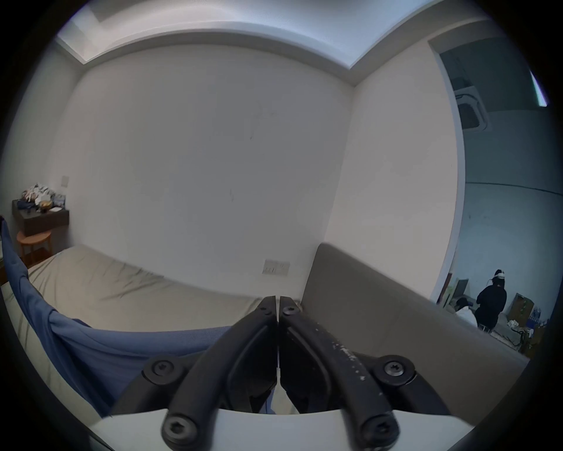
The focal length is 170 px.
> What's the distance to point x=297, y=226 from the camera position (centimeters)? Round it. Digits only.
111
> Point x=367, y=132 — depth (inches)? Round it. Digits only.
34
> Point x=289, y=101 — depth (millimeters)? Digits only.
962
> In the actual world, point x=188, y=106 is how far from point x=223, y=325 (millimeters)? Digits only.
1368
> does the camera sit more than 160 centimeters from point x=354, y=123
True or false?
False
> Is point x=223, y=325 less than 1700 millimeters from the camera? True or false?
True
